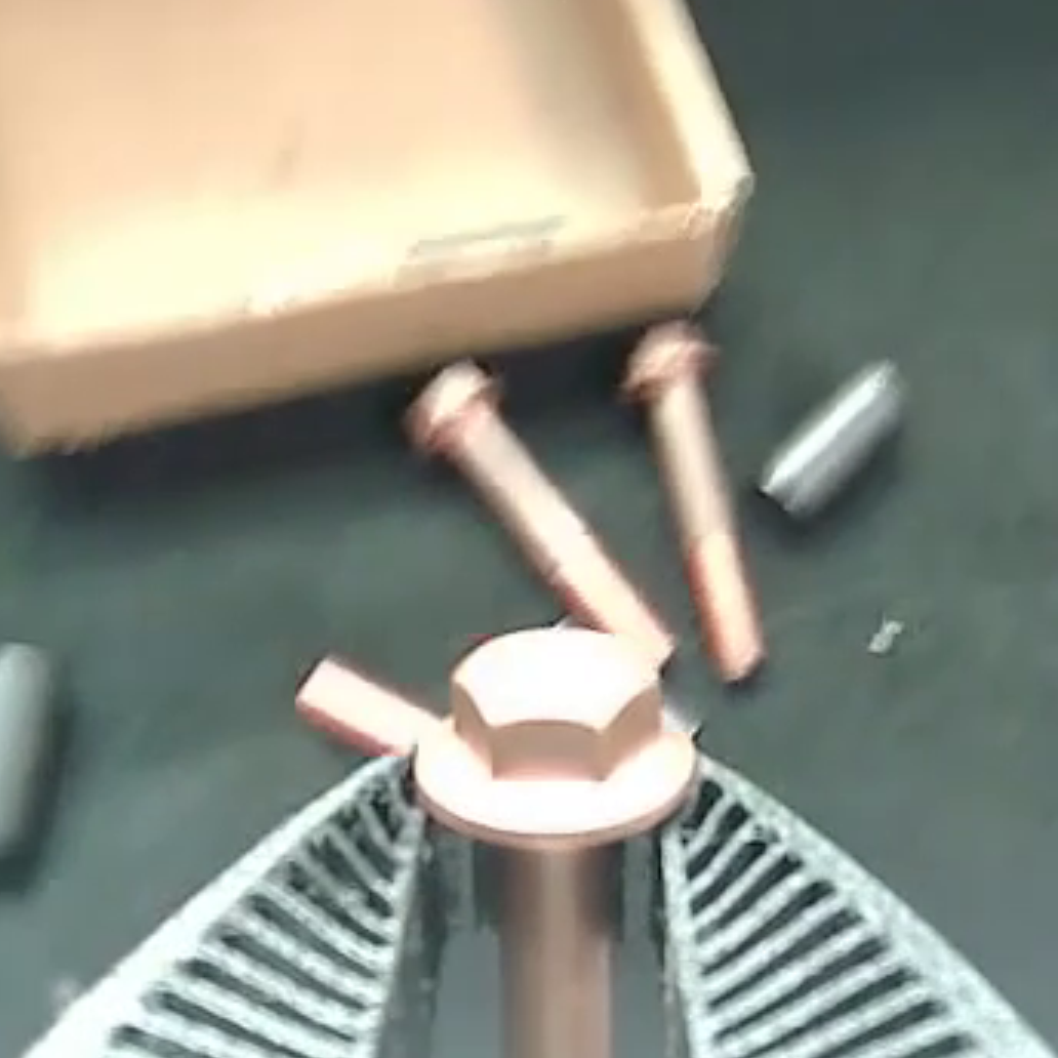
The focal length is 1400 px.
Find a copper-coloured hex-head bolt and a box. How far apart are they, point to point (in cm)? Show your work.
Copper-coloured hex-head bolt: at (453, 419), depth ≈ 28.4 cm
Box: at (275, 96), depth ≈ 31.0 cm
Offset in the image plane ≈ 8.5 cm
Depth offset = 31.0 - 28.4 = 2.6 cm
Straight-line distance = √(offset in the image plane² + depth offset²) = √(8.5² + 2.6²) = 8.9 cm
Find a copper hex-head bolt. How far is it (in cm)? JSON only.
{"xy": [555, 764], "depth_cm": 11.3}
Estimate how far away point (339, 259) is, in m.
0.296
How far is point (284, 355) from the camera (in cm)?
26.8
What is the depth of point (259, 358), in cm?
26.6
